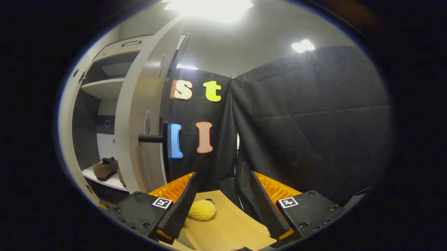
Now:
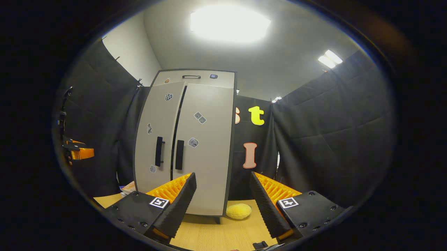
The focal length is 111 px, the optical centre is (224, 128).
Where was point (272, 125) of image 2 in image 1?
[230, 102]
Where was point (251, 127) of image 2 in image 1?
[205, 103]
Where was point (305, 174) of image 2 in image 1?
[271, 158]
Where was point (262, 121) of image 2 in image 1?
[219, 97]
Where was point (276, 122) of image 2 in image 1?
[235, 98]
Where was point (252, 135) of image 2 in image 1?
[206, 113]
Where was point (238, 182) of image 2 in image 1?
[194, 170]
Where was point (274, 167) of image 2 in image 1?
[234, 151]
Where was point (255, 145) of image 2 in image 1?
[209, 124]
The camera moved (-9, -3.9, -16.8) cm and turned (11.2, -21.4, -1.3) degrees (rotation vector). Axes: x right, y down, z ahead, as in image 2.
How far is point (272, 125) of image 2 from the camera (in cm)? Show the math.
Same point in image 1: (230, 102)
Lens distortion: small
With the camera's turn undone = (230, 102) rotated by (-11.2, 21.4, 1.3) degrees = (274, 124)
Disparity in x = 274 - 272 = 2 px, too small to triangulate
Depth ≈ 124.7 cm
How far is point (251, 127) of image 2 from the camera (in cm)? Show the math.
Same point in image 1: (205, 103)
Lens distortion: small
With the camera's turn undone = (205, 103) rotated by (-11.2, 21.4, 1.3) degrees = (247, 125)
Disparity in x = 247 - 251 = -4 px, too small to triangulate
Depth ≈ 118.5 cm
